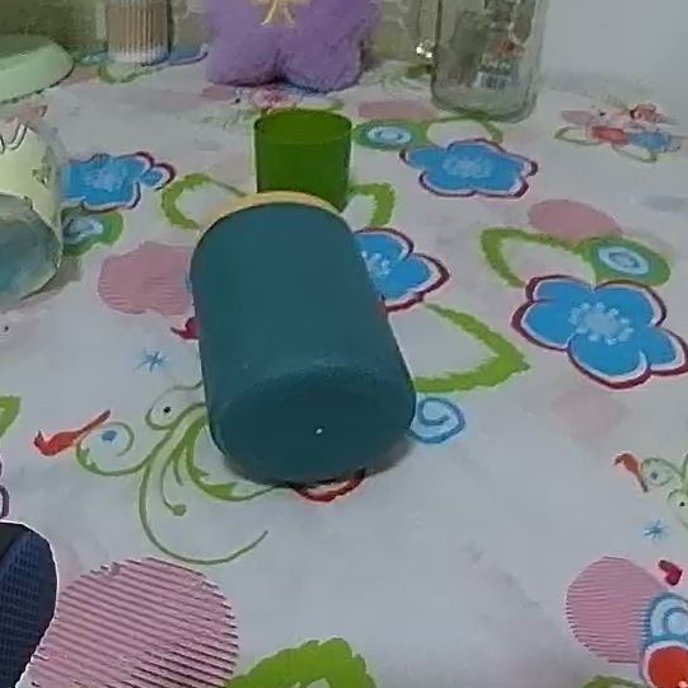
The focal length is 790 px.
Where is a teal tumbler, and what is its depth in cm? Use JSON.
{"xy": [298, 349], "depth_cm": 23.0}
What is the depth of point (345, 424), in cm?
23.8
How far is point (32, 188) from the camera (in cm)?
31.2
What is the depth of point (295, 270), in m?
0.26
